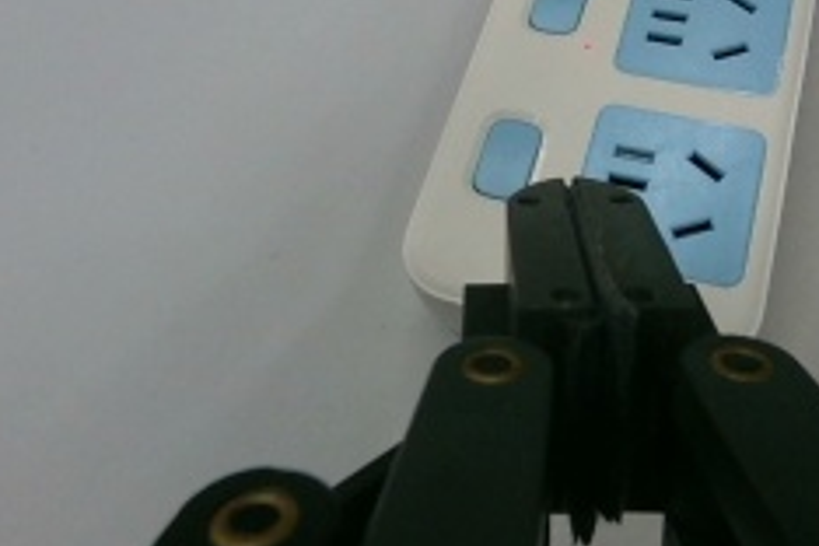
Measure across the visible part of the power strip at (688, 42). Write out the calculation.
Physical size ≈ 6.9 cm
Edge pixels: (493, 10), (803, 62)
Size in the image = √((803 - 493)² + (62 - 10)²) = 314 px
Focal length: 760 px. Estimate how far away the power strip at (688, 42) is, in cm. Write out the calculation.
Depth = focal length × physical size / size in the image = 760 × 6.9 / 314 = 16.7 cm
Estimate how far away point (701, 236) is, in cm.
14.5
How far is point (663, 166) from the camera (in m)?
0.152
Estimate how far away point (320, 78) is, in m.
0.211
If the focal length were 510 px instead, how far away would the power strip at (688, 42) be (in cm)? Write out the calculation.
Depth = focal length × physical size / size in the image = 510 × 6.9 / 314 = 11.2 cm
